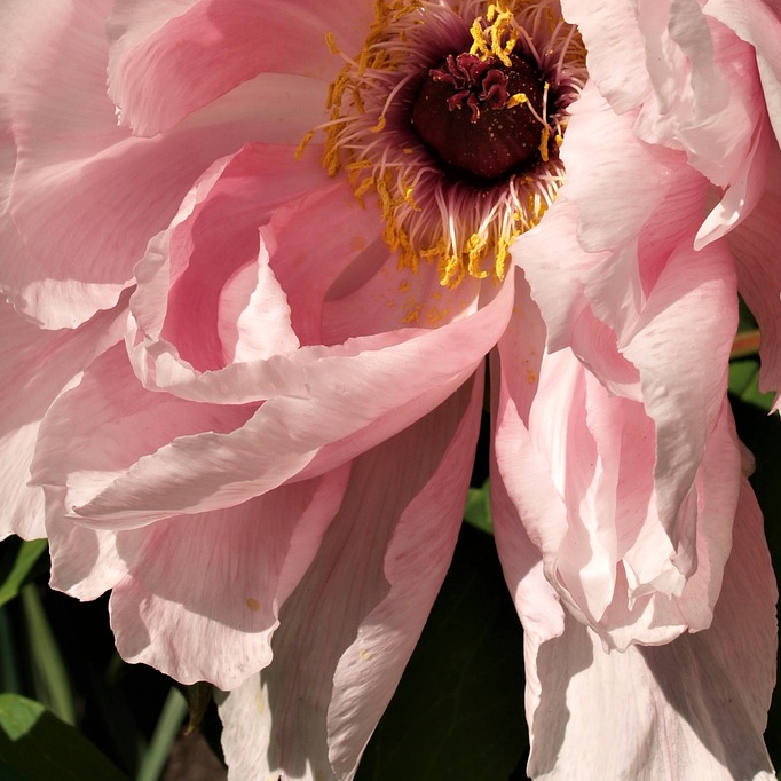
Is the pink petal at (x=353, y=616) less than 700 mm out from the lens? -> Yes.
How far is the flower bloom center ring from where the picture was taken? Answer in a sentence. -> The scene depth at the flower bloom center ring is 328 mm.
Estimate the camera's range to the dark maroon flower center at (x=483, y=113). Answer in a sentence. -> Measured from the camera, the dark maroon flower center at (x=483, y=113) is 325 mm away.
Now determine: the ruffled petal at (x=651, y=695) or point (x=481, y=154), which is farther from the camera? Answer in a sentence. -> Measured from the camera, the farther of the ruffled petal at (x=651, y=695) and point (x=481, y=154) is point (x=481, y=154).
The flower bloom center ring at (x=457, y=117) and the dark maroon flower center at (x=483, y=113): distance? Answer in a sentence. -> From the flower bloom center ring at (x=457, y=117) to the dark maroon flower center at (x=483, y=113) it is 5 mm.
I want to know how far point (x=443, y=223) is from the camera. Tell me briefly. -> Measured from the camera, point (x=443, y=223) is 325 mm away.
